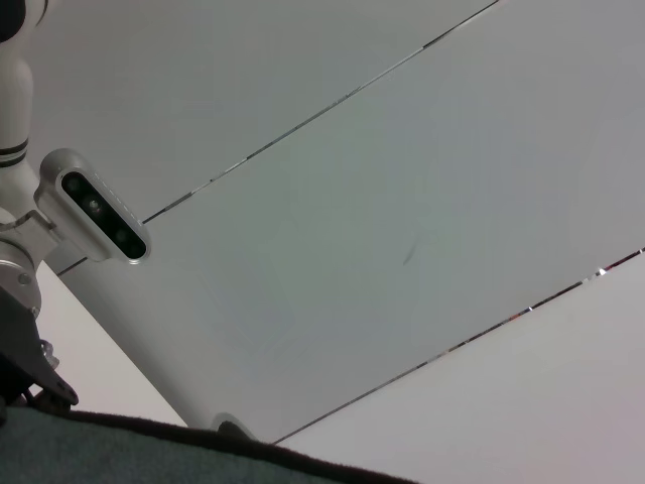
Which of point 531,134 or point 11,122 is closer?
point 11,122

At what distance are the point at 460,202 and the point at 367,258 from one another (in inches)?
6.33

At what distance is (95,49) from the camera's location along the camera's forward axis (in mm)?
815

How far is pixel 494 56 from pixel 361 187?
9.78 inches

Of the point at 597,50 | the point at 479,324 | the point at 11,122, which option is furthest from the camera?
the point at 479,324

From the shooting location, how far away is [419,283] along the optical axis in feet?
3.080

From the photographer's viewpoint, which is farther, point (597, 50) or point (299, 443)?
point (299, 443)

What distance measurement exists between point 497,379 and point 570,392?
0.346ft

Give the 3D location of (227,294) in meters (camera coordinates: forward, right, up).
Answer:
(0.951, -0.160, -0.080)

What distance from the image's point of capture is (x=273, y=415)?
103.3 cm

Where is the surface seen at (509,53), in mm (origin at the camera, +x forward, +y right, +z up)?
(813, 238, 251)

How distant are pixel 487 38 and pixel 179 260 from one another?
53.9cm

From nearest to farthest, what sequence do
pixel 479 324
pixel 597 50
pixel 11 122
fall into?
1. pixel 11 122
2. pixel 597 50
3. pixel 479 324

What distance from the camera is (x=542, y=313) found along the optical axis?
0.929m

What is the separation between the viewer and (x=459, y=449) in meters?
0.867

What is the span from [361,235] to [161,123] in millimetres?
326

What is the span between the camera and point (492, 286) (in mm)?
937

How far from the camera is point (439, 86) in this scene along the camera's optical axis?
83.0cm

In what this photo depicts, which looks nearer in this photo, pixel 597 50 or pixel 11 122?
pixel 11 122

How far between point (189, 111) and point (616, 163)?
598 millimetres

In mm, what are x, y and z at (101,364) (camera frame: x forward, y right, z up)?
(882, -327, -173)

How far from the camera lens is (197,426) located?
1.043 metres

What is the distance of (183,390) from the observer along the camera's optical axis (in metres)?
1.022
